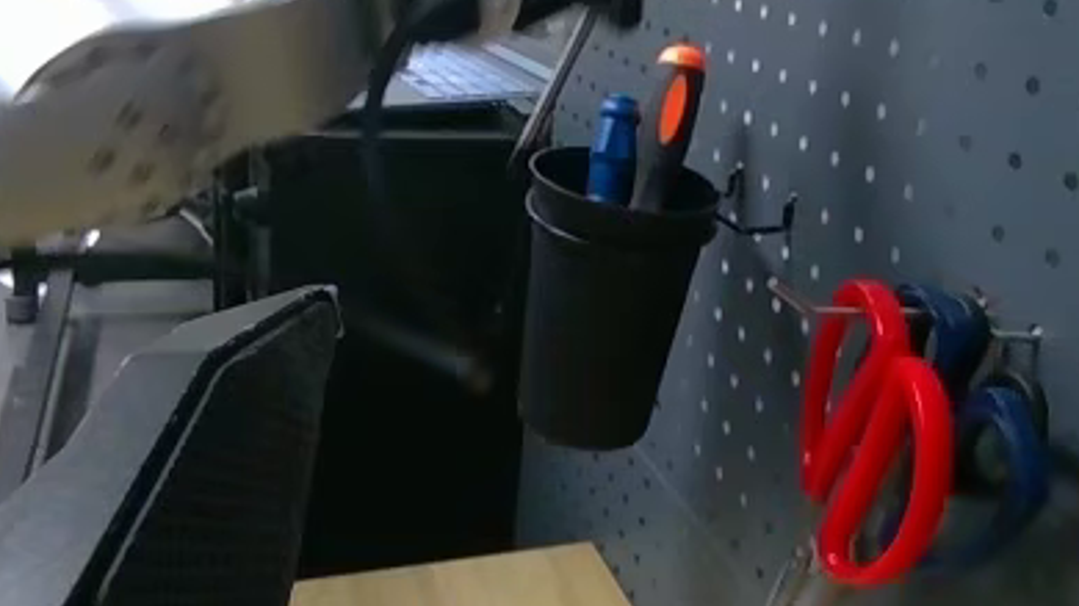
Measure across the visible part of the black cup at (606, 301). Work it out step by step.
Real size ≈ 6.8 cm
Edge pixels: (530, 291), (678, 312)
Size in the image = √((678 − 530)² + (312 − 291)²) = 149 px
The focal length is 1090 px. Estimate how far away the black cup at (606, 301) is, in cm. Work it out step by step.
Depth = focal length × real size ÷ size in the image = 1090 × 6.8 ÷ 149 = 49.7 cm
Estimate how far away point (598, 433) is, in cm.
51.1
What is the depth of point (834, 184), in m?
0.43
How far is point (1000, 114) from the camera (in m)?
0.34
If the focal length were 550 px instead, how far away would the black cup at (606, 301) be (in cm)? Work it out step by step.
Depth = focal length × real size ÷ size in the image = 550 × 6.8 ÷ 149 = 25.1 cm
